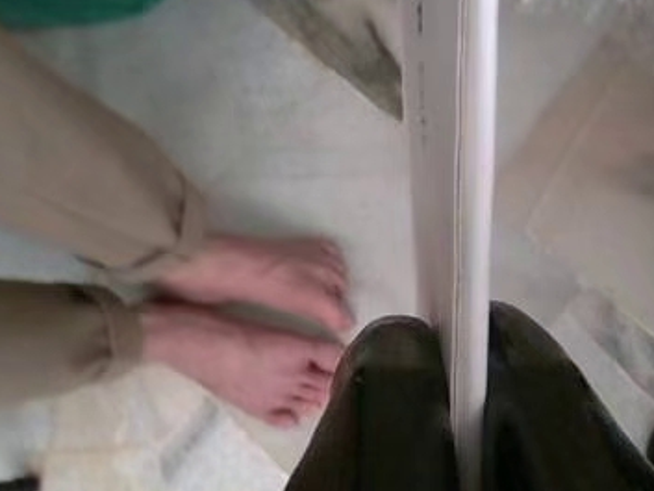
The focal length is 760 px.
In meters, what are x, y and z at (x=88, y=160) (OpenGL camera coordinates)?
(-0.145, 0.051, -0.469)

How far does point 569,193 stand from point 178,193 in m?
0.333

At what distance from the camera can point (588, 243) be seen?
2.088 feet

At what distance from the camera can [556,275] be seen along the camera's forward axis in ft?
2.106

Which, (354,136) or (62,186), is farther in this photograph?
(354,136)

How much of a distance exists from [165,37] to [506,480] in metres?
0.844

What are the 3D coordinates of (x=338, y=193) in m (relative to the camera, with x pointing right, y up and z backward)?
(0.011, 0.050, -0.736)

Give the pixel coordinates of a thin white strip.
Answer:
(451, 97)

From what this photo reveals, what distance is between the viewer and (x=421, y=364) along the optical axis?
0.072 metres

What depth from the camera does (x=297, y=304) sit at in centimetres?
69.2

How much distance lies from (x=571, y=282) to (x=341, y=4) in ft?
1.188

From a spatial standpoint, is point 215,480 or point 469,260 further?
point 215,480

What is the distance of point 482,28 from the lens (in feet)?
0.207

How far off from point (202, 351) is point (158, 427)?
0.398 feet

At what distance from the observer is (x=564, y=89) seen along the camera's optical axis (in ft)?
2.177

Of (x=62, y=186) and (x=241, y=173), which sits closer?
(x=62, y=186)

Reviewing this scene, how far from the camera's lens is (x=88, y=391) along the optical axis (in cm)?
79.6

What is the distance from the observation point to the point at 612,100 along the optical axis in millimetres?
645
